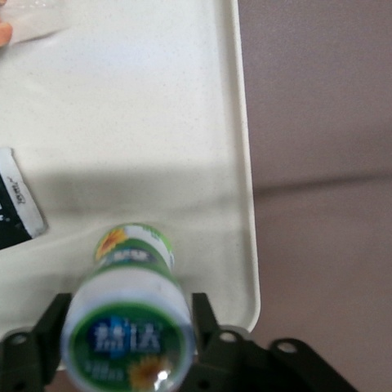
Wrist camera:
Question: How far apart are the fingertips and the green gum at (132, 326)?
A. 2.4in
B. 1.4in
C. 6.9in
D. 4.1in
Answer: B

